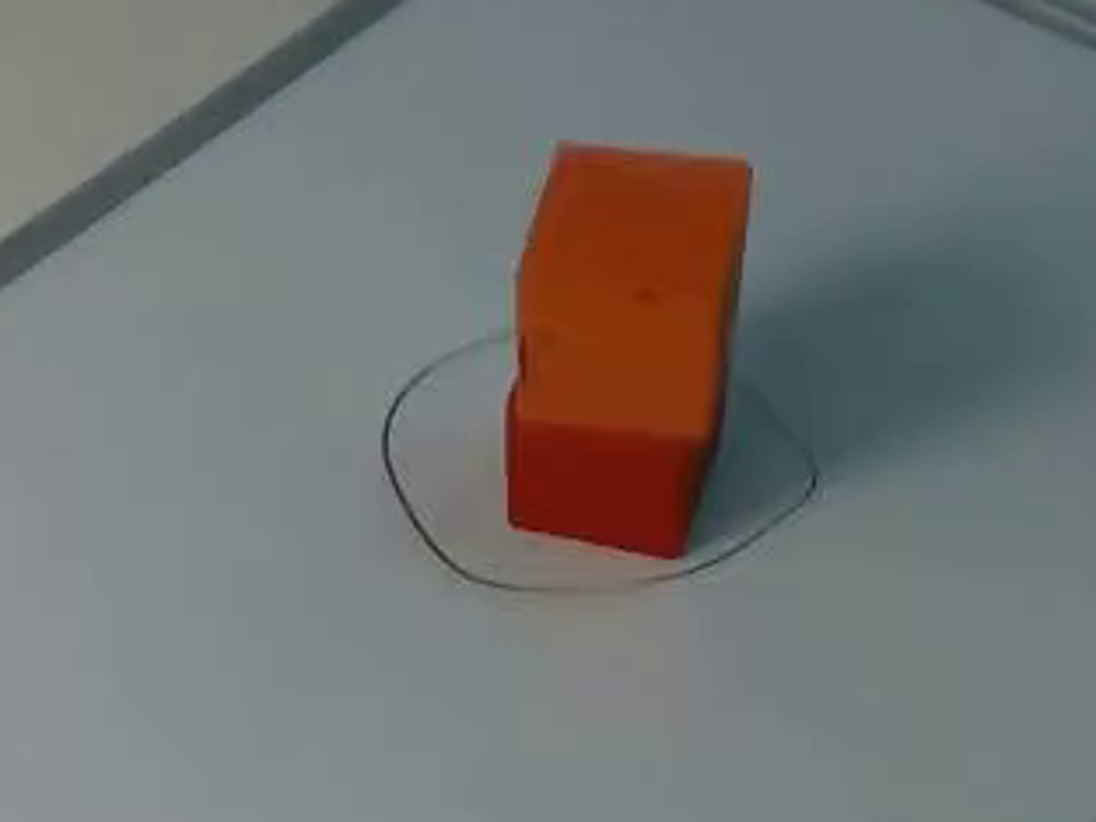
How wide should I open the fingers to get around the orange cube? Measure in cm. 5.0 cm
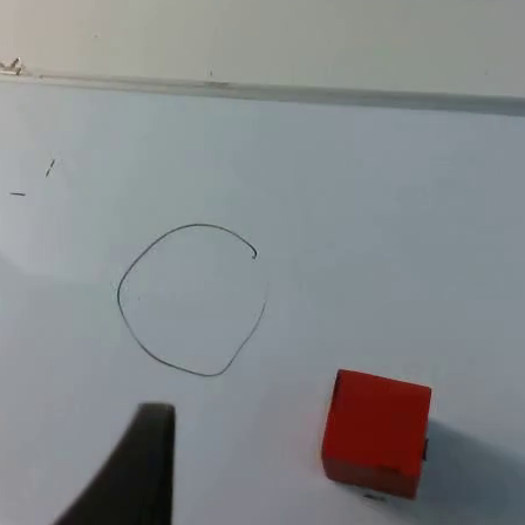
How wide should I open the fingers to get around the red cube? Measure in cm. 4.8 cm
